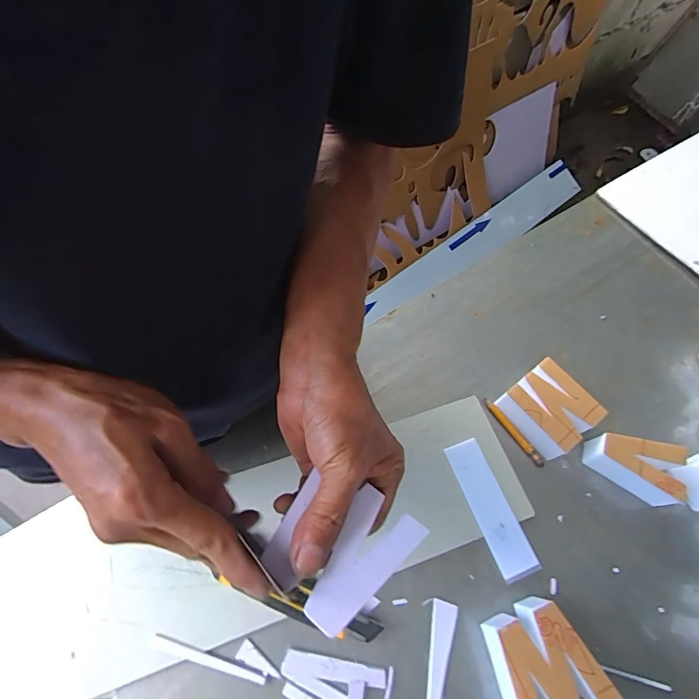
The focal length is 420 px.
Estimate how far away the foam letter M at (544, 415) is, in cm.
46.3
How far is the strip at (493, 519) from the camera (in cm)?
43.1
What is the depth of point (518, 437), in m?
0.465
